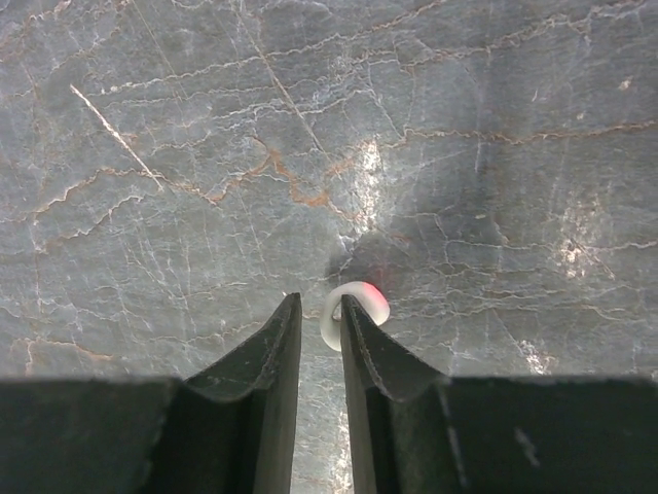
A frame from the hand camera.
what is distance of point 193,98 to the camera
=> 16.8 centimetres.
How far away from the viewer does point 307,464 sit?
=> 19.9 centimetres.
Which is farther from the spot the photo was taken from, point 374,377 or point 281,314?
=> Point 281,314.
